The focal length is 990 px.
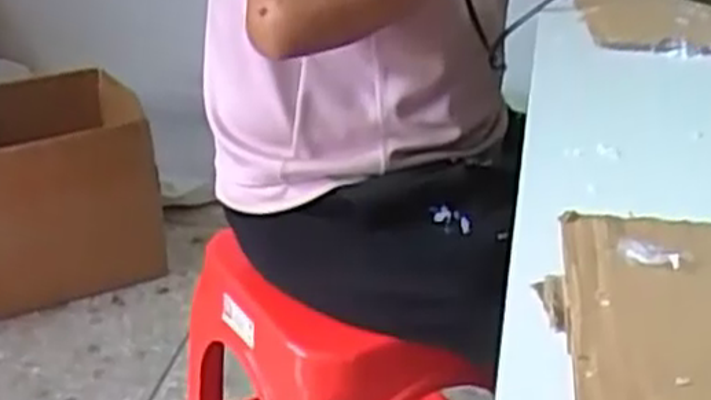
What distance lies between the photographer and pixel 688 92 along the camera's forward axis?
71.5 centimetres

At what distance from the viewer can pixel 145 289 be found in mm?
1888

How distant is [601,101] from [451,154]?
0.842ft

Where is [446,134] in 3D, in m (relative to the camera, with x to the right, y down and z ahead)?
(0.086, -0.063, 0.945)

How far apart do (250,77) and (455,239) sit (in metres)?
0.288

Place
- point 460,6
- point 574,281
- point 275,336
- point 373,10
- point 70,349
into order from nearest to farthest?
point 574,281 < point 373,10 < point 460,6 < point 275,336 < point 70,349

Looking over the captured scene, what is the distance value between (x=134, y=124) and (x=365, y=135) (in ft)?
3.153

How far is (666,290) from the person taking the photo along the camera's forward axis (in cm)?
42.0

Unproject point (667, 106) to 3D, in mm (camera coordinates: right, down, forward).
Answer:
(221, -67, 715)

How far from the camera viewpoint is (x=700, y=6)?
0.753 meters

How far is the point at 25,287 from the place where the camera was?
177.4cm

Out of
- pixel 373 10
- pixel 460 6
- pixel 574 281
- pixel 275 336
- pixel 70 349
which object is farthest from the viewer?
pixel 70 349

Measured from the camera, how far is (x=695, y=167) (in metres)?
0.741

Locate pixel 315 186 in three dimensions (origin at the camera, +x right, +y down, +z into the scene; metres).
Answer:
(-0.037, -0.013, 0.912)

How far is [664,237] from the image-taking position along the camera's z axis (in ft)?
1.534

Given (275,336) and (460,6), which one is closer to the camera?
(460,6)

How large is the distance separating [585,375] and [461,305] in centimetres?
52.2

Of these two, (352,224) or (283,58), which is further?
(352,224)

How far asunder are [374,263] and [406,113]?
15.3 centimetres

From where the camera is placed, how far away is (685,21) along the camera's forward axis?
0.741m

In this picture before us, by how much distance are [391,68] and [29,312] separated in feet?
3.597

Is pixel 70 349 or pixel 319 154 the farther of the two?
pixel 70 349

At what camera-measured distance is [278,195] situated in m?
0.933
